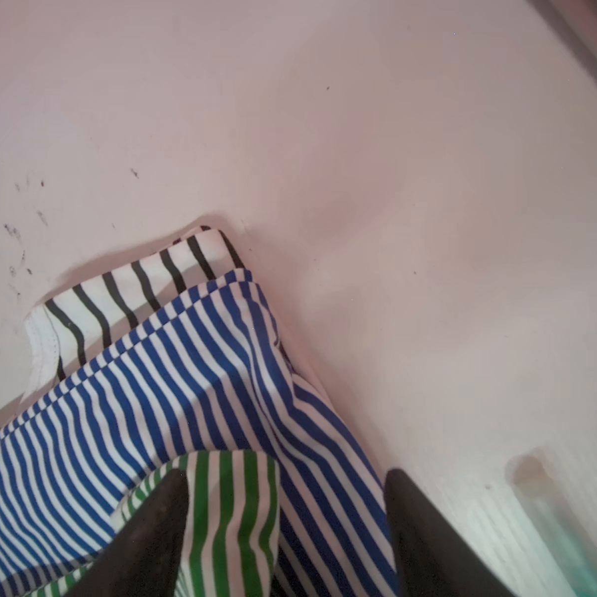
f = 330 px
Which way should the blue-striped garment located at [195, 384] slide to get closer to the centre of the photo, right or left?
right
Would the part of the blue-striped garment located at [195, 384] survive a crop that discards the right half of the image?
yes
